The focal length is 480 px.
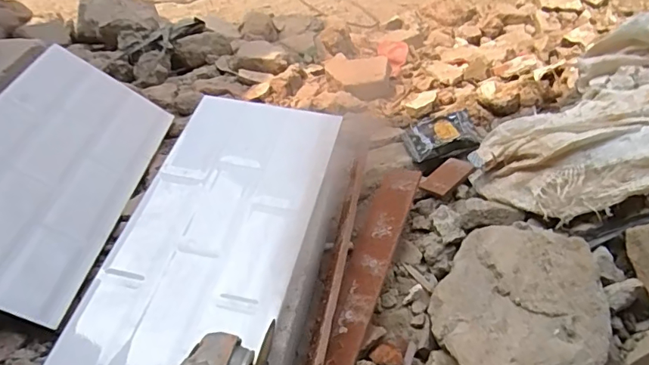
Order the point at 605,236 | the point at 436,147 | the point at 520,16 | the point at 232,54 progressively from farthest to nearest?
1. the point at 520,16
2. the point at 232,54
3. the point at 436,147
4. the point at 605,236

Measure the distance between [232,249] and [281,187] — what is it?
0.096 metres

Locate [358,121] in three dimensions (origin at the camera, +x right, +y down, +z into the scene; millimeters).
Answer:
(59, -104, 823)

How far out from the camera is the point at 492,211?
1.893 feet

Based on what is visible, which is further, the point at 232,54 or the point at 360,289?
the point at 232,54

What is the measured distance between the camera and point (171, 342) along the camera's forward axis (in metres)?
0.470

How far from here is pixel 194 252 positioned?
531 millimetres

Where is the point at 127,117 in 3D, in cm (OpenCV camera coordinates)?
(-29.7, -9.7, 74.6)

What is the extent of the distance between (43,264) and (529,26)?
1131 millimetres

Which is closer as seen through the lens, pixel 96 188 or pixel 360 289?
pixel 360 289

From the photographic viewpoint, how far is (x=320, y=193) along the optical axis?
1.883 ft

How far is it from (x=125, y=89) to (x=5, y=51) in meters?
0.204

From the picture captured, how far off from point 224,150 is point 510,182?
1.181 ft

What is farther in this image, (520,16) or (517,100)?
(520,16)

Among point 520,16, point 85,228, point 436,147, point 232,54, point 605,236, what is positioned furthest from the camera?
point 520,16

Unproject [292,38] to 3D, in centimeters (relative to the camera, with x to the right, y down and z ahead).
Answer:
(-7.9, -35.6, 121.9)

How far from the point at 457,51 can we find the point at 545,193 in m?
0.622

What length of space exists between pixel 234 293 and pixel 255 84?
0.577m

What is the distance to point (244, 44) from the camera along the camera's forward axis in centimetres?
109.8

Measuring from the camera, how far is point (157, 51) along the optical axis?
1000 millimetres

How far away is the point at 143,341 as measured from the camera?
470mm

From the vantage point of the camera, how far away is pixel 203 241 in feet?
1.770

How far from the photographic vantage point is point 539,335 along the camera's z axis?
0.432 meters
